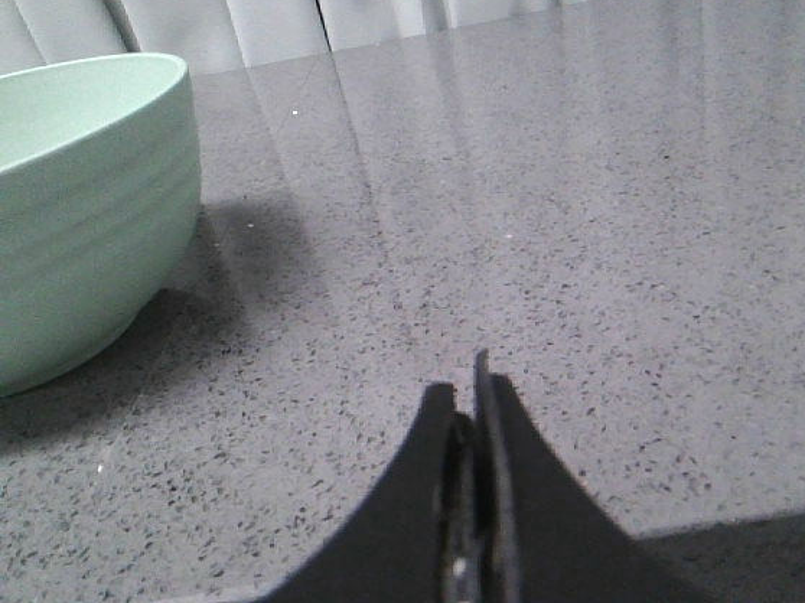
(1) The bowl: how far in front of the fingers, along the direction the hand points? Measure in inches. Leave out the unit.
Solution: 4.8
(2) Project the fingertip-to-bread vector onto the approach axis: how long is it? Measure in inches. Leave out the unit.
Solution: Not in the image.
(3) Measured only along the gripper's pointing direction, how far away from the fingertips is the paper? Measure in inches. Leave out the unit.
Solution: Paper not visible.
